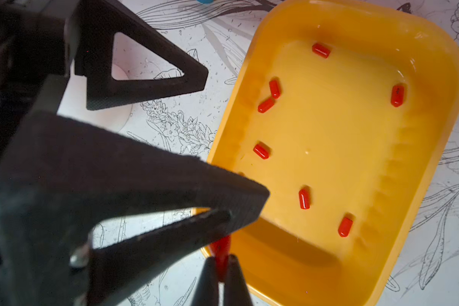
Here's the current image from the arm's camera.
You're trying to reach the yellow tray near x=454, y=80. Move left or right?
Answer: Right
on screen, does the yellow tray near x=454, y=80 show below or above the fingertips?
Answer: Above
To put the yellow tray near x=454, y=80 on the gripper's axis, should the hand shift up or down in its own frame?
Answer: Up
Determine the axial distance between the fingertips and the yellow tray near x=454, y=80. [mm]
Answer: 123 mm
